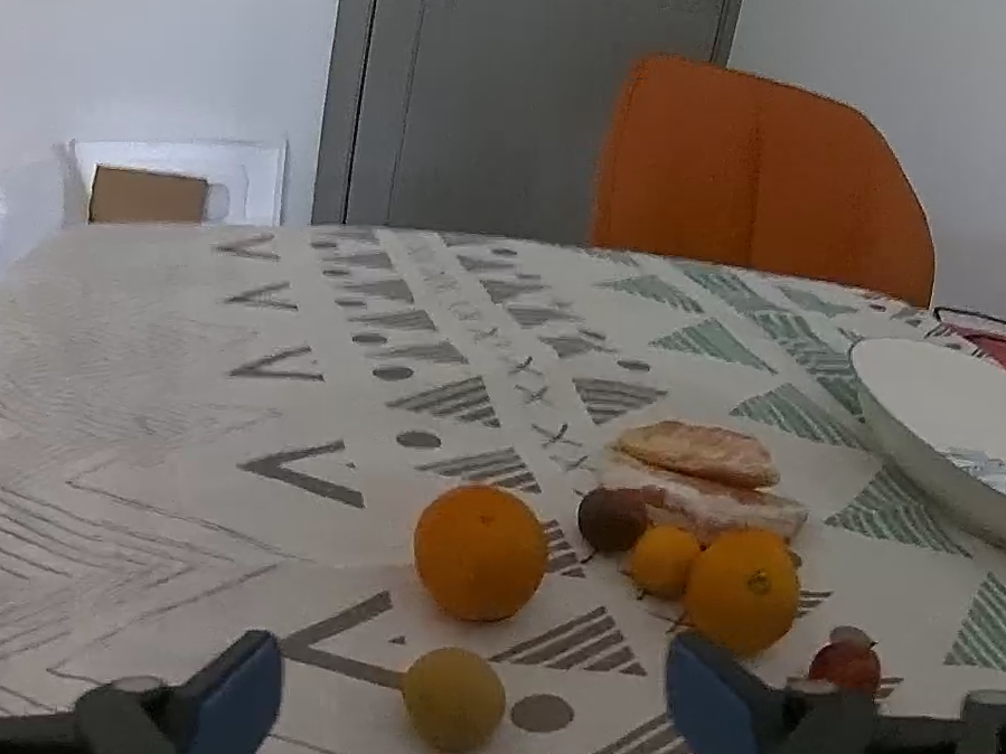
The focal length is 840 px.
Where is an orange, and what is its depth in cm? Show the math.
Pixel: (477, 542)
Edges: (481, 486), (481, 621)
Size in pixels = 621 - 486 = 135 px
Real size ≈ 4.1 cm
Depth = focal length × real size / size in pixels = 840 × 4.1 / 135 = 25.5 cm
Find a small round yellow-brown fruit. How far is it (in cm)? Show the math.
Pixel: (452, 693)
Edges: (430, 652), (478, 747)
Size in pixels = √((478 - 430)² + (747 - 652)²) = 106 px
Real size ≈ 2.8 cm
Depth = focal length × real size / size in pixels = 840 × 2.8 / 106 = 22.2 cm
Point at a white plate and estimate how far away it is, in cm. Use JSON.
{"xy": [980, 435], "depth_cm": 44.1}
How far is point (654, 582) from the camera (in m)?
0.278
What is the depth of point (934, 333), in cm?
59.9
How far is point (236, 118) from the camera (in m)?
1.564
